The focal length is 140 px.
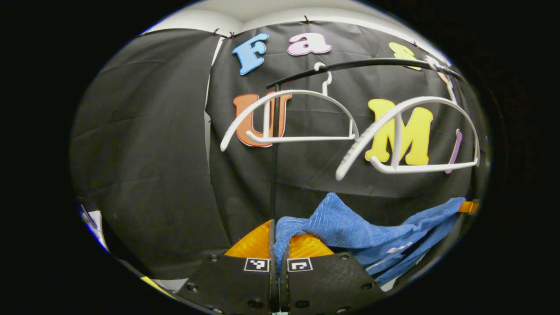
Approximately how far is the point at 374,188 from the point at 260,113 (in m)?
0.608

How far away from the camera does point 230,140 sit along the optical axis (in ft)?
2.174

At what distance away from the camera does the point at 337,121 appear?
48.4 centimetres

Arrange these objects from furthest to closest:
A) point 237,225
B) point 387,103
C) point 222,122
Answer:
point 237,225 → point 222,122 → point 387,103

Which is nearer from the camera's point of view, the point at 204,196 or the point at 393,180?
the point at 393,180

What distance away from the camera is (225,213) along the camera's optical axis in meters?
0.794

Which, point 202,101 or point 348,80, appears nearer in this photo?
point 348,80

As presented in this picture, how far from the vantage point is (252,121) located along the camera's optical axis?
23.96 inches

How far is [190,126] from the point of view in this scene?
56.9 cm

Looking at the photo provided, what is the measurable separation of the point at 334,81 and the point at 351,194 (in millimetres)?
528

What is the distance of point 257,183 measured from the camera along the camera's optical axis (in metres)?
0.662

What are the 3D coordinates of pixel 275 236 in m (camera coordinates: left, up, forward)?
(0.004, -0.074, 0.103)

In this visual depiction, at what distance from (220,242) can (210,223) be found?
0.723ft

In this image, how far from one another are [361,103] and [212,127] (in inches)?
28.36

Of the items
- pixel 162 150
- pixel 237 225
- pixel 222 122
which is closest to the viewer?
pixel 162 150

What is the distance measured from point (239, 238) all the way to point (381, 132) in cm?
108.7

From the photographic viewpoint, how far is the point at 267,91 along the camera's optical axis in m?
0.561

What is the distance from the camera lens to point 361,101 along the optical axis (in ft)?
1.412

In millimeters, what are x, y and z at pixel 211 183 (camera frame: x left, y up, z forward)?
(388, -145, 711)

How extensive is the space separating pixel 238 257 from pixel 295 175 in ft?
1.723

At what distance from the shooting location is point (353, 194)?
1.629 ft

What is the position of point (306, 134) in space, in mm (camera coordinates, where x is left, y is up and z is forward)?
(-105, 116, 539)

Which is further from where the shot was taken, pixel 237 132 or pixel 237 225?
pixel 237 225
